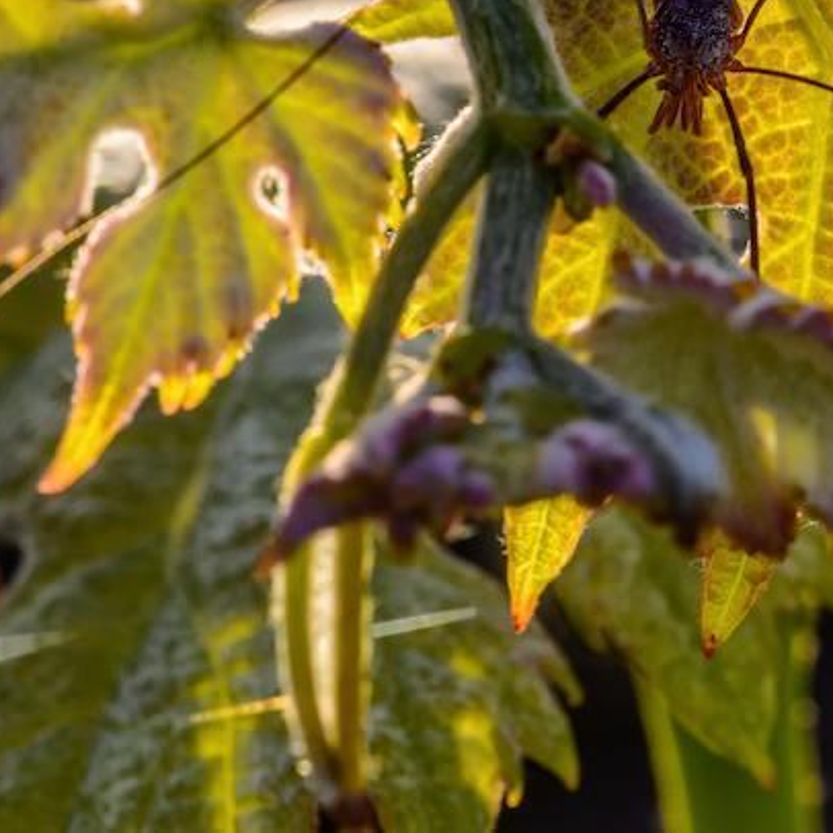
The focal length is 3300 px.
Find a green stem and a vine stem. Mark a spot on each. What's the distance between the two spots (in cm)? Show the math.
Green stem: pixel (347, 550), depth ~ 11.4 cm
Vine stem: pixel (450, 183), depth ~ 12.2 cm
Gap across the image ~ 1.3 cm
Depth gap = 12.2 - 11.4 = 0.8 cm
Distance = sqrt(gap across the image**2 + depth gap**2) = sqrt(1.3**2 + 0.8**2) = 1.5 cm
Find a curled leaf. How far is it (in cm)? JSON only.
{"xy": [109, 72], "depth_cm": 13.0}
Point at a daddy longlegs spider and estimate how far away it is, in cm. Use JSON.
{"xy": [719, 23], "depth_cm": 14.6}
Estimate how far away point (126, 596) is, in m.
0.194
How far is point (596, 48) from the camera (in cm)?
15.1
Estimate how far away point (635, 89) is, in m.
0.150
